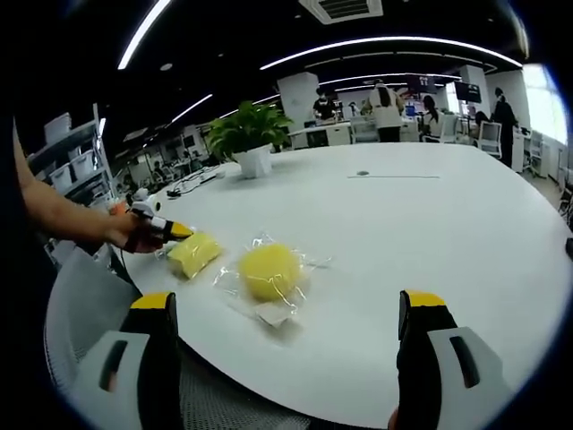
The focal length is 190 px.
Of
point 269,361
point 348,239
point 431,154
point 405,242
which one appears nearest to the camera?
point 269,361

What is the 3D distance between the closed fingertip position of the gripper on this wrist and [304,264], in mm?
152

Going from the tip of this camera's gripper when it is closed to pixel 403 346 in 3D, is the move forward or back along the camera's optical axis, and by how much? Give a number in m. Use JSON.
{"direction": "back", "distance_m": 0.071}

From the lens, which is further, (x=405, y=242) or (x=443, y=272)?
(x=405, y=242)

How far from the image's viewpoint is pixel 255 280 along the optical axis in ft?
0.720

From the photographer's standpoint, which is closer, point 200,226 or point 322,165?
point 200,226

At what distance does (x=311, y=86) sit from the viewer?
4570 millimetres

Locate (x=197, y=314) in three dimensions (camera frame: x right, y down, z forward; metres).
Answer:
(-0.132, 0.150, 0.222)

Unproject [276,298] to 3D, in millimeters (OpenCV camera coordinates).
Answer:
(-15, 110, 220)

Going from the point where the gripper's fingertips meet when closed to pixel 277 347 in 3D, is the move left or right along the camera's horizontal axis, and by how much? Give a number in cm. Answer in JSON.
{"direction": "left", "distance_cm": 2.3}

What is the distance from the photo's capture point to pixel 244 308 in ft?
0.737

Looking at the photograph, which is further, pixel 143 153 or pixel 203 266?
pixel 143 153

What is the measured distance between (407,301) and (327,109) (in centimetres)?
430.8

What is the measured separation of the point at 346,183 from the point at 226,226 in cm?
34.8

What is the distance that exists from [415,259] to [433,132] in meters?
2.618

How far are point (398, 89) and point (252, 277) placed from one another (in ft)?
22.215

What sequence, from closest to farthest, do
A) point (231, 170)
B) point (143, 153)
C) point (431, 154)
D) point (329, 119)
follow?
1. point (431, 154)
2. point (231, 170)
3. point (329, 119)
4. point (143, 153)

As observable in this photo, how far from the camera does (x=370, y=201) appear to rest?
1.310 feet

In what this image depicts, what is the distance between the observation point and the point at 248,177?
0.819m

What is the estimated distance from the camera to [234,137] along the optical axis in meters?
0.695

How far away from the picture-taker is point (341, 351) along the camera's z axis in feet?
0.476

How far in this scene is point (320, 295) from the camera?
0.721ft

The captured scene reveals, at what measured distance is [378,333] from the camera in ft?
0.492

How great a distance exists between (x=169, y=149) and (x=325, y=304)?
6.666m

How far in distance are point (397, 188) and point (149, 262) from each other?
0.665 meters

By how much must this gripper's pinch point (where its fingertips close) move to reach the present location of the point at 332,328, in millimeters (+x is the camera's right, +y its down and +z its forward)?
(38, 72, 46)

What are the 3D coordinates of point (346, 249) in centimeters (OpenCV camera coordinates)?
(9.2, 6.0, 28.3)
